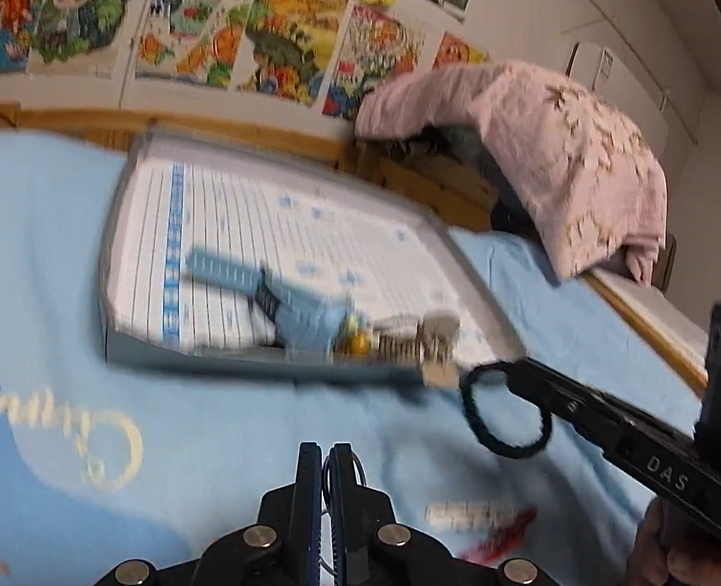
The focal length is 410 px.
**Estimate how far the surface at <199, 68> lies from the pink blanket seen at <540, 154> in the physical scene.**
85.0 cm.

**Is the surface at <506, 515> nearer the camera than the pink blanket seen at <540, 154>, or is it the reverse?**
The surface at <506, 515>.

**Next: the surface at <77, 550> or the surface at <12, 202>, which is closer to the camera?**
The surface at <77, 550>.

**Which object has the greater depth, the surface at <524, 482> or the surface at <329, 200>?**
The surface at <329, 200>.

**Which one is deeper in the image, the surface at <473, 334> or the surface at <199, 68>?**
The surface at <199, 68>.

**How long would a straight line from the surface at <12, 202> to the surface at <524, 482> be?**
38.6 cm.

**how far between the surface at <77, 550> and the surface at <329, 200>**
40.4 cm.

**Say how far the surface at <506, 515> is from the surface at <473, 334>.**
21.6 cm.

